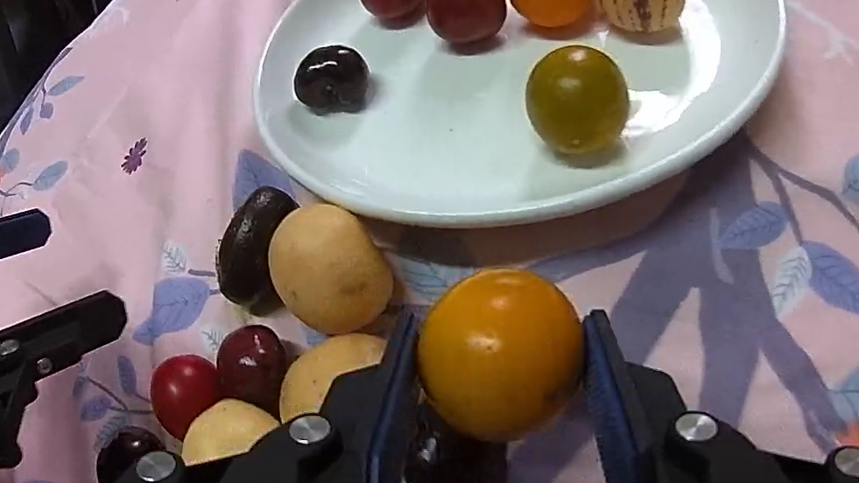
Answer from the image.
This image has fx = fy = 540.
Question: In comparison to the orange fruit seen at x=502, y=353, how is the dark plum placed relative to the camera: farther or closer?
Answer: farther

Question: Imagine the robot picked up the orange fruit seen at x=502, y=353 and placed it at the green-yellow fruit seen at x=576, y=99. Would it have moved the object closer to the camera or farther from the camera?
Answer: farther

Question: When the orange fruit seen at x=502, y=353 is moved over to the white plate seen at x=732, y=110, does it end up farther from the camera or closer to it?
Answer: farther

Question: Is the green-yellow fruit seen at x=576, y=99 narrow enough to fit between gripper fingers that open to 8 cm?
Answer: Yes.

Question: To be placed on the dark plum, does the orange fruit seen at x=502, y=353 have to go down or up in the frame?
Answer: up

Question: Is the orange fruit seen at x=502, y=353 found to the left or right of the dark plum in this wrist-cam image?
Answer: right

Question: Would the green-yellow fruit seen at x=576, y=99 have to shift to the right or to the left to be centred horizontally in the shot?
Answer: left

Question: To put the white plate seen at x=732, y=110 where the green-yellow fruit seen at x=576, y=99 is, should it go right or left in the photo?
Answer: left

